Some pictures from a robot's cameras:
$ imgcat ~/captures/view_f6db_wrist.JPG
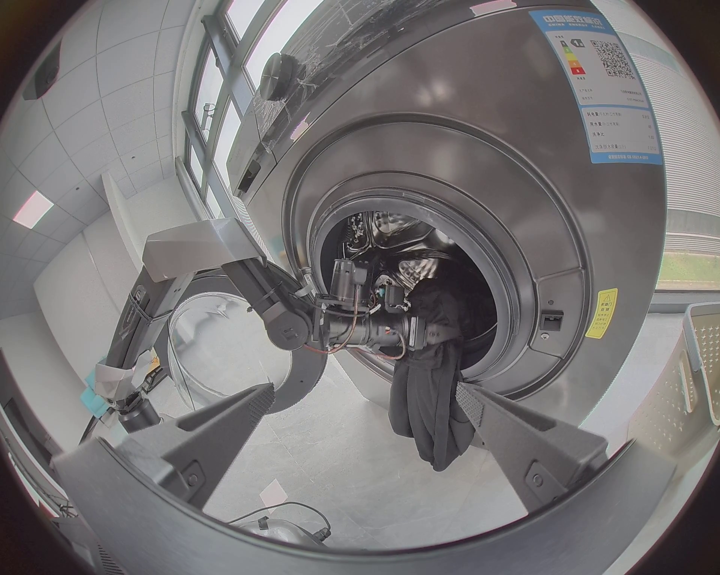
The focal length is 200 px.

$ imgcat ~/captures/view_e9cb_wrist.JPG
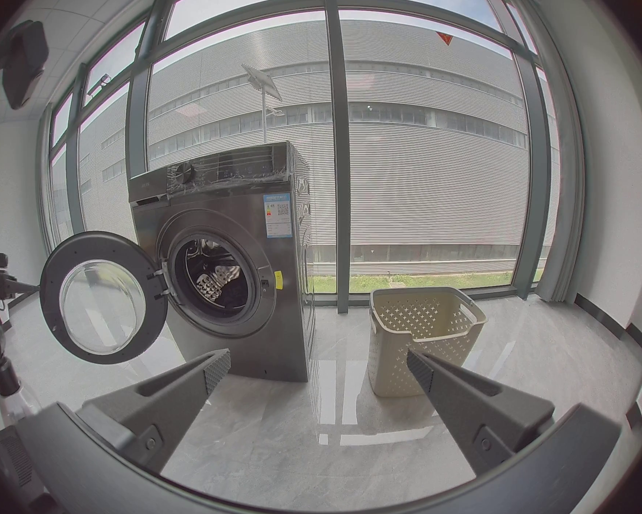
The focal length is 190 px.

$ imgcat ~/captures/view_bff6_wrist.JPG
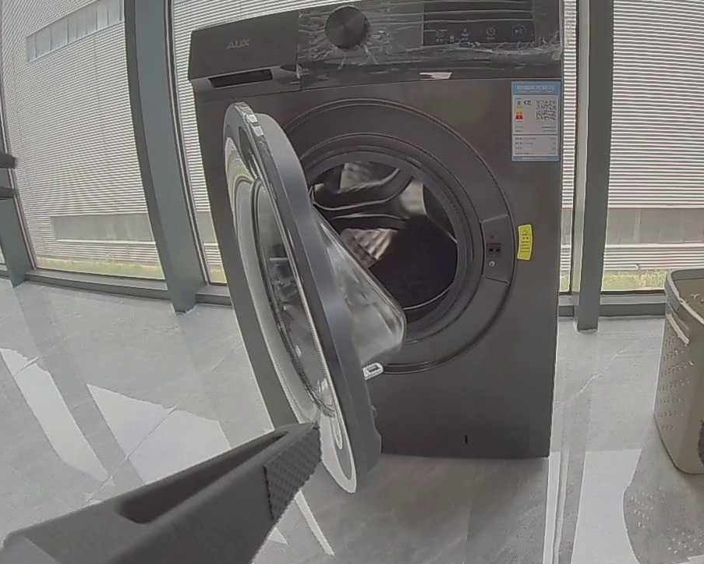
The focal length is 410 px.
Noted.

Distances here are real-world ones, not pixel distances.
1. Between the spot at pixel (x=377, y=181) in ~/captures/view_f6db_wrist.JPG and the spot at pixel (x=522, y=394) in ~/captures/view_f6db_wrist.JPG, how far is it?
Roughly 32.4 centimetres
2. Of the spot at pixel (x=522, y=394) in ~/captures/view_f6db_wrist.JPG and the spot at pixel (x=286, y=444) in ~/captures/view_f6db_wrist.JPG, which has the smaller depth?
The spot at pixel (x=522, y=394) in ~/captures/view_f6db_wrist.JPG
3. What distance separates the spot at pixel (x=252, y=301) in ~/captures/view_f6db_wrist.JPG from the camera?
Roughly 21.5 centimetres
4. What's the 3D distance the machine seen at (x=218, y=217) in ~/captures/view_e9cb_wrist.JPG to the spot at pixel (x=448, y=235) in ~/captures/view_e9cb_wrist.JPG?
Roughly 124.9 centimetres
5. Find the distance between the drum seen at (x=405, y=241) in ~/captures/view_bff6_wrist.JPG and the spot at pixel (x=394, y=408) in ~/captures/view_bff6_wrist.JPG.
Roughly 32.5 centimetres
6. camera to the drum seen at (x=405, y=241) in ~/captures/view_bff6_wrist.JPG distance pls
Roughly 66.6 centimetres
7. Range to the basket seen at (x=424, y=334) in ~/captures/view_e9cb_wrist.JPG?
Roughly 74.0 centimetres
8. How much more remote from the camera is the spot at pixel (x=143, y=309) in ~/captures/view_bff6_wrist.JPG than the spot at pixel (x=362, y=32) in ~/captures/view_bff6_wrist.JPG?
Roughly 123.4 centimetres
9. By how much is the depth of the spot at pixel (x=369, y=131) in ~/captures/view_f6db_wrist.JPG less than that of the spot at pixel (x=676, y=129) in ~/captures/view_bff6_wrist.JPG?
68.9 centimetres
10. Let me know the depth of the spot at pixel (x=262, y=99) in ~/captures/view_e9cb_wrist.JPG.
Roughly 88.5 centimetres
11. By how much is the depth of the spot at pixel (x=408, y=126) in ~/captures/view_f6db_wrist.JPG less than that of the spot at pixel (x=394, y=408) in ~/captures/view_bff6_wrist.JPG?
65.0 centimetres
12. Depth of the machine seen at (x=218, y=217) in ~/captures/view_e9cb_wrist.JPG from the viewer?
Roughly 46.5 centimetres
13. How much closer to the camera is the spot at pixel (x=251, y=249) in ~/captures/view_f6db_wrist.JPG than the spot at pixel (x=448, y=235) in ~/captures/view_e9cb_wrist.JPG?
86.5 centimetres
